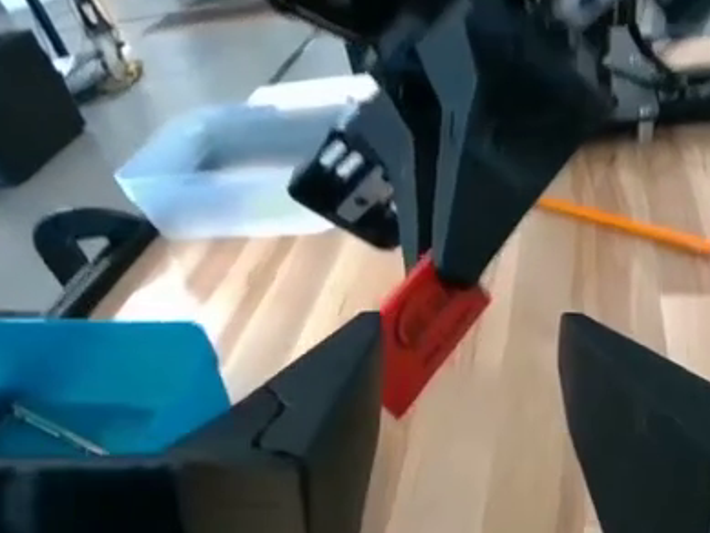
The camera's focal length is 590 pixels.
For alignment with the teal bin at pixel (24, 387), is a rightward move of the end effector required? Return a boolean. False
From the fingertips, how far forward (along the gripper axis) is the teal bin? Roughly 8.9 inches
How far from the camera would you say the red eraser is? Roughly 5.3 inches
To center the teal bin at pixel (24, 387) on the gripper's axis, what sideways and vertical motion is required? Left 10.7 inches / down 6.4 inches
